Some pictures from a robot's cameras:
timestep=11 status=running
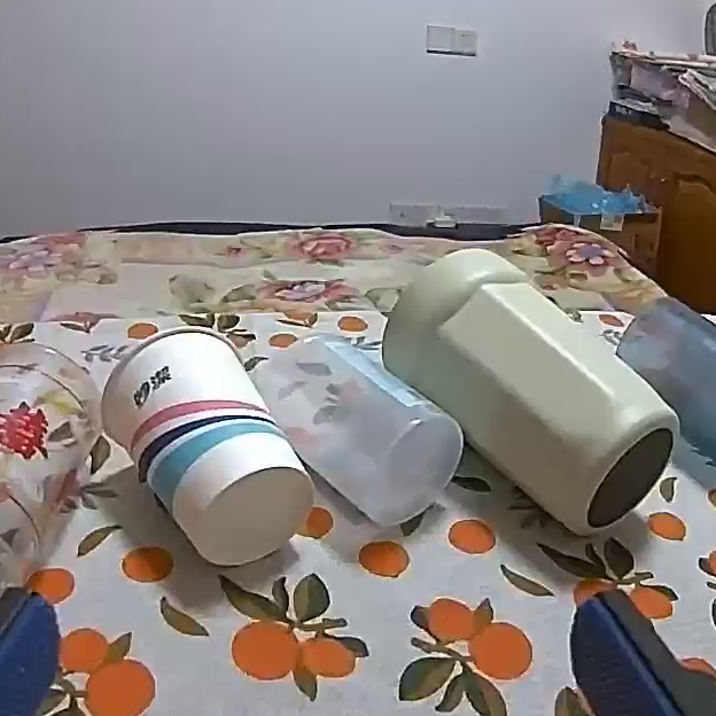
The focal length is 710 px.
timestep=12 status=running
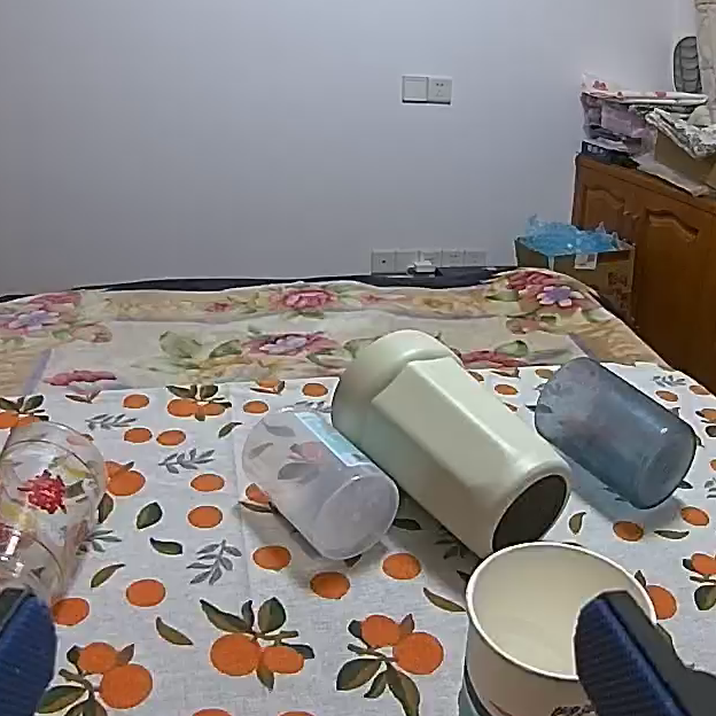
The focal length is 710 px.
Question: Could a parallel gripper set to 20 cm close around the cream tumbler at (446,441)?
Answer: Yes.

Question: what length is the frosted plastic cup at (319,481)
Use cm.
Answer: 9.4

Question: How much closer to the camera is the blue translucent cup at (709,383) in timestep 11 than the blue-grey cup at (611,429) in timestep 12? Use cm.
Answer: 8.3

